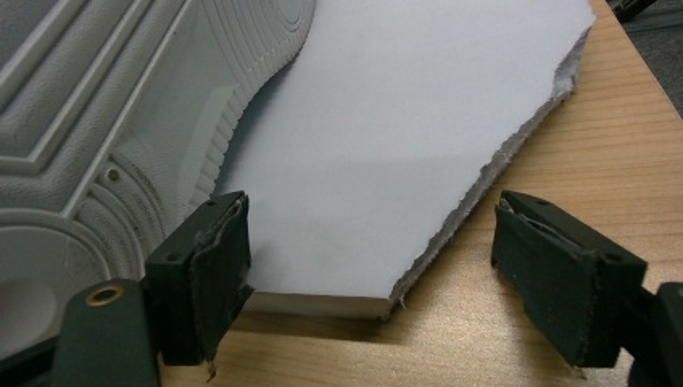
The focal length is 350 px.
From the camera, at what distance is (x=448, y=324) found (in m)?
0.10

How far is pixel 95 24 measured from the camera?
0.08 meters

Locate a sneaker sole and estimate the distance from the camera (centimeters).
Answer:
(105,121), 8.2 centimeters

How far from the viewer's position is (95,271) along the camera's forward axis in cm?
8.2

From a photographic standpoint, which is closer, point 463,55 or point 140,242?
point 140,242

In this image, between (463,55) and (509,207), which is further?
(463,55)

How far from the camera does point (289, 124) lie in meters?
0.14

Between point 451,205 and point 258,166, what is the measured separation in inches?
2.85

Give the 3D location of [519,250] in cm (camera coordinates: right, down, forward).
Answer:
(4.0, 1.3, 7.8)

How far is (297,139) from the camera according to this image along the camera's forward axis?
13.6cm

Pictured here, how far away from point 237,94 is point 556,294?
0.11 metres

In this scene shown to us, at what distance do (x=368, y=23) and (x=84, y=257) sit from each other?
0.508ft

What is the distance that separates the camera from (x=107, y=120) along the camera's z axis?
0.270ft

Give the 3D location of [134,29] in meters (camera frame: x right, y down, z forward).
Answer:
(-0.052, -0.042, 0.089)

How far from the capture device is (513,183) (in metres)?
0.12

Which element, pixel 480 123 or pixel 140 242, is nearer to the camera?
pixel 140 242

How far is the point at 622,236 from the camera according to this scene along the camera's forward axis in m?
0.10

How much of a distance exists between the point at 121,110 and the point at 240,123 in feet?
0.22
